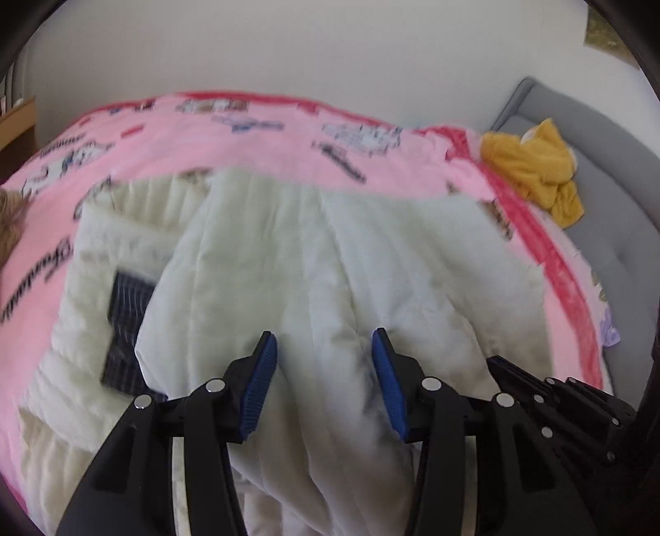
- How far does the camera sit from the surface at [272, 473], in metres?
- approx. 0.076 m
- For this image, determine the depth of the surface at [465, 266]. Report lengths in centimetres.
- approx. 18.9 cm
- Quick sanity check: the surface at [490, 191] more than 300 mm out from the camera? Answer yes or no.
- yes
